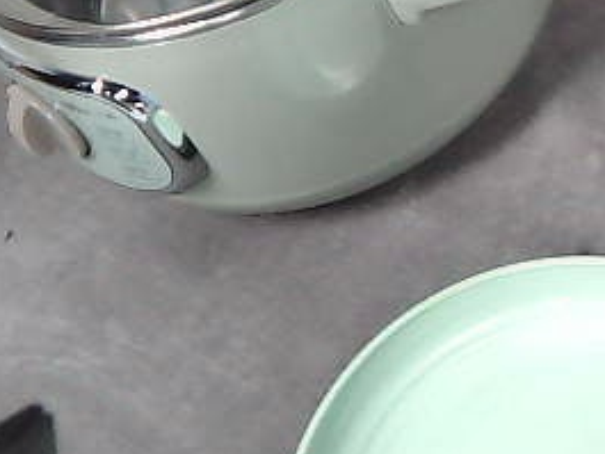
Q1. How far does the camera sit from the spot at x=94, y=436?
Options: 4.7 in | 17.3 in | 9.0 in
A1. 17.3 in

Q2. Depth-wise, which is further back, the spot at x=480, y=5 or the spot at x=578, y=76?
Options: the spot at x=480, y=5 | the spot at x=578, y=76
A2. the spot at x=578, y=76

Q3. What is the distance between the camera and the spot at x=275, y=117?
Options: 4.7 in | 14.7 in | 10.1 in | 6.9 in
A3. 14.7 in

